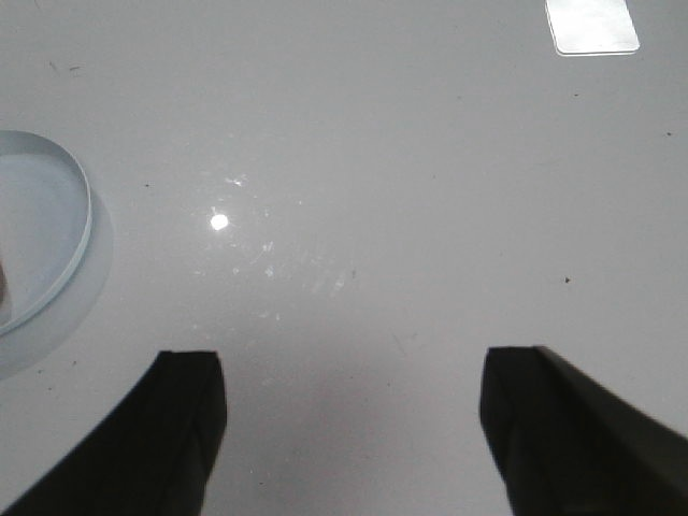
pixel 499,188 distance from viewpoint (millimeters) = 409
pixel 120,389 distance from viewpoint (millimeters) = 352
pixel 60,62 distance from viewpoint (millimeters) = 492
